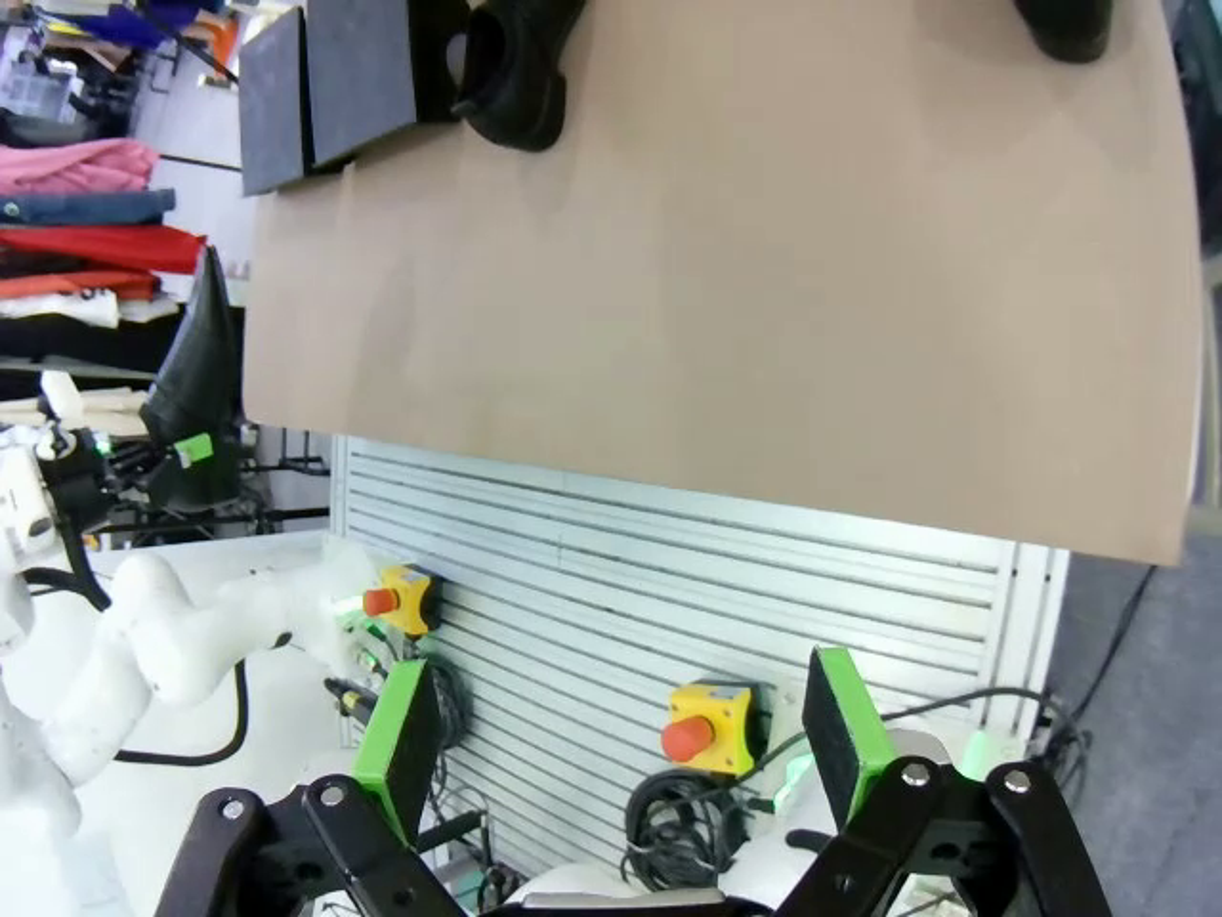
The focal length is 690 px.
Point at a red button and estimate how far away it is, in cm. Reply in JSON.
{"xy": [684, 736], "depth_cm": 59.2}
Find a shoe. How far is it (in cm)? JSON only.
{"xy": [510, 86], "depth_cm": 52.8}
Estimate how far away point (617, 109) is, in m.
0.55
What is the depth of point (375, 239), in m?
0.77
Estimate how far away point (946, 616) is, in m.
0.54
